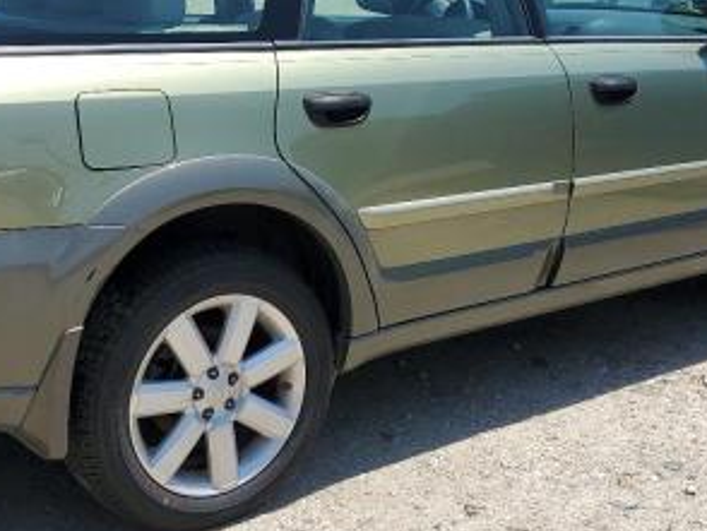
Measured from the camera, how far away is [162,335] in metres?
3.10

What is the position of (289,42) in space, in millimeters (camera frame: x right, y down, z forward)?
(-167, -586, 3309)

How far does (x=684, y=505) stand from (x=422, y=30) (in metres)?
1.50

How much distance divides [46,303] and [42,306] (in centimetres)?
1

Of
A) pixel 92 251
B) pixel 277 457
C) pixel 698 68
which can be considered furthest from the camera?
pixel 698 68

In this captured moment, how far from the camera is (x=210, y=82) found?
3095 mm

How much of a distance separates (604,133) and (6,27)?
1.94 meters

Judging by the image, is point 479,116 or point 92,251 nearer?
point 92,251

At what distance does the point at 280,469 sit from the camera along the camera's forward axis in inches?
135

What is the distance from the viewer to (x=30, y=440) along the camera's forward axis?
9.85ft

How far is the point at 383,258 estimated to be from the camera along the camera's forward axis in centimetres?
350

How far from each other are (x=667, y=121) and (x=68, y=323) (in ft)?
7.17

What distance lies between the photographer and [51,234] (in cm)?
284

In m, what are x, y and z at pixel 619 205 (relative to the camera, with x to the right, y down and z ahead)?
(0.84, -0.19, 4.10)

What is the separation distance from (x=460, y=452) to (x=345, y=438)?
36 centimetres

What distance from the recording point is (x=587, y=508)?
11.4 feet

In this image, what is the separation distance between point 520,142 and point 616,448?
0.97 metres

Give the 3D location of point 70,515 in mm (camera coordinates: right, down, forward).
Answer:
(-763, 676, 3399)

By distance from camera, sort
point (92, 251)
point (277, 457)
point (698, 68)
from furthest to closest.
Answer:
point (698, 68) > point (277, 457) > point (92, 251)

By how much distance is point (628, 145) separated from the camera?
4.07m

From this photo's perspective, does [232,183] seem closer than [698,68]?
Yes

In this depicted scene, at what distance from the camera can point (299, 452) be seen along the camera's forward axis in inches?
136
